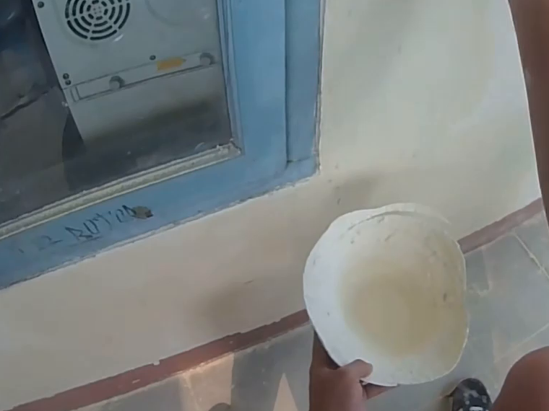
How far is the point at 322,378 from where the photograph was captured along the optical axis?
1.407ft

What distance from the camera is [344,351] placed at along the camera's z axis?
1.524 ft

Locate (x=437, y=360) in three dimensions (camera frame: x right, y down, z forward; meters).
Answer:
(0.185, 0.185, 0.473)

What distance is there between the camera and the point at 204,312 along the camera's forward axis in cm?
74.3

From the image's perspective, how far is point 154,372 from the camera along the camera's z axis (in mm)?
847

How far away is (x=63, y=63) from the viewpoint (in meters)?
0.59

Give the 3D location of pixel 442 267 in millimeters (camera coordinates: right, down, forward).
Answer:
(211, 81, 534)

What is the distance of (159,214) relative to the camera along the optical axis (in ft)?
1.66

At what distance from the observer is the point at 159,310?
67.2 centimetres

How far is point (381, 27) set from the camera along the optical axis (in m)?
0.42

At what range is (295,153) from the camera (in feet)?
1.71
